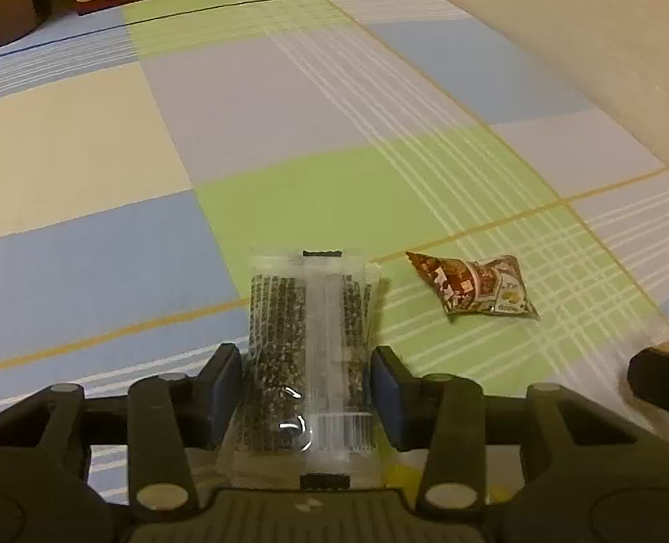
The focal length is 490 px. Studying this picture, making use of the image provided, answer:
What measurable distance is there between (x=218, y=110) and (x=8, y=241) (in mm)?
139

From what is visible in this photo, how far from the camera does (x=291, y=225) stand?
0.715 feet

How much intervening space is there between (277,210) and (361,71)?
0.471ft

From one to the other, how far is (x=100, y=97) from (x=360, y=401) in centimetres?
24.7

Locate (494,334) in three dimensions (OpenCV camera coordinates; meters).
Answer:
(0.064, 0.026, 0.191)

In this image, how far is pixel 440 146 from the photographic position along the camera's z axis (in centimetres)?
26.5

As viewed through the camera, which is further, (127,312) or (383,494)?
(127,312)

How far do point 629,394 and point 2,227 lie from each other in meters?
0.295

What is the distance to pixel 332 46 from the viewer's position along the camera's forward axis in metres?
0.329

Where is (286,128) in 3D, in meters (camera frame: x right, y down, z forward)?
(-0.026, -0.078, 0.263)

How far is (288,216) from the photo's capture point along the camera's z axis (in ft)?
0.725

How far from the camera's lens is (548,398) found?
0.091m

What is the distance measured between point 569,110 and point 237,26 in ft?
0.837

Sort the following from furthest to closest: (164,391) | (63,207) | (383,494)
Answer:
(63,207), (164,391), (383,494)

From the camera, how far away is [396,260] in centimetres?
21.0

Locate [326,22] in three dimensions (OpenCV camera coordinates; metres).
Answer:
(-0.005, -0.195, 0.354)

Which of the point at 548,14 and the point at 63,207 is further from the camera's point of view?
the point at 548,14

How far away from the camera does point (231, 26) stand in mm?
340

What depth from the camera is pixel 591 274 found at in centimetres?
21.5

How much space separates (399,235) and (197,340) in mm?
100

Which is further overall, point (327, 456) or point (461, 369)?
point (461, 369)

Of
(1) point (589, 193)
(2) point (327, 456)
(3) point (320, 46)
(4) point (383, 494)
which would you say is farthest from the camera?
(3) point (320, 46)

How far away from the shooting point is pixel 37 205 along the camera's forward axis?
21.2cm
